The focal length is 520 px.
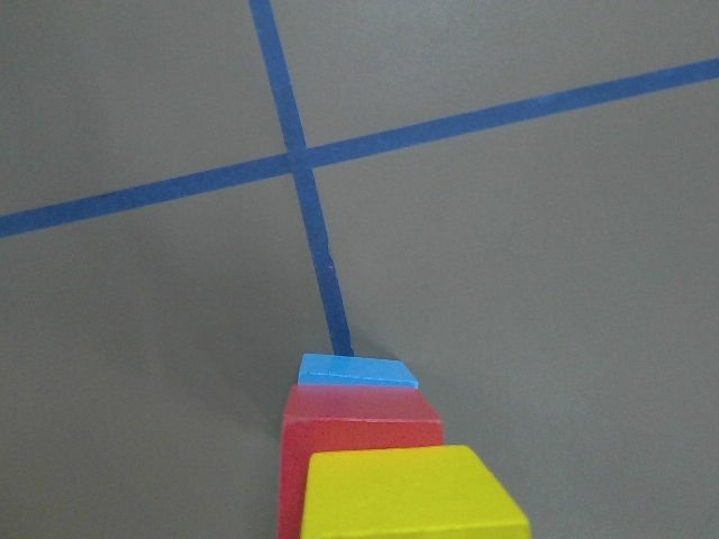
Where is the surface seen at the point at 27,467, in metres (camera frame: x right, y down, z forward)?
(-0.160, 0.095, 0.250)

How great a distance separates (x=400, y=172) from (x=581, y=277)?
10.6 centimetres

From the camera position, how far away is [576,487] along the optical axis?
0.871ft

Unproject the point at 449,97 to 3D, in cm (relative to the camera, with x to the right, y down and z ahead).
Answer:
(4.5, -8.7, 25.8)

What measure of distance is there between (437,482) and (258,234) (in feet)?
0.50

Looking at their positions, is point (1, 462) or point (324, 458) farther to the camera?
point (1, 462)

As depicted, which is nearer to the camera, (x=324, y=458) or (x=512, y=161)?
(x=324, y=458)

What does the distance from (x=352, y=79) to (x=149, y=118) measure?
0.10m

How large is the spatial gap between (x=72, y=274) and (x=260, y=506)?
14.5 centimetres

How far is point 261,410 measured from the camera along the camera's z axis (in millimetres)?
256

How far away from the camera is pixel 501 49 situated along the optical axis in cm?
26.0

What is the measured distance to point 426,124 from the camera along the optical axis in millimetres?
257

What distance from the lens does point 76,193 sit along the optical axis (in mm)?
249

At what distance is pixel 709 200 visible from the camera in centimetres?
26.7

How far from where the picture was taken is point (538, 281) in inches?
10.33

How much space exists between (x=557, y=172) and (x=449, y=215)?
59mm

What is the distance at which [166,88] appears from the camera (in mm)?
250

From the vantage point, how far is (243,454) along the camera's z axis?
0.26 m

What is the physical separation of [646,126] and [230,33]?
0.697 feet

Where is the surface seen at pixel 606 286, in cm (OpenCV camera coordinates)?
(12.5, 0.8, 26.4)

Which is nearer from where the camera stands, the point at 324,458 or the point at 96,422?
the point at 324,458
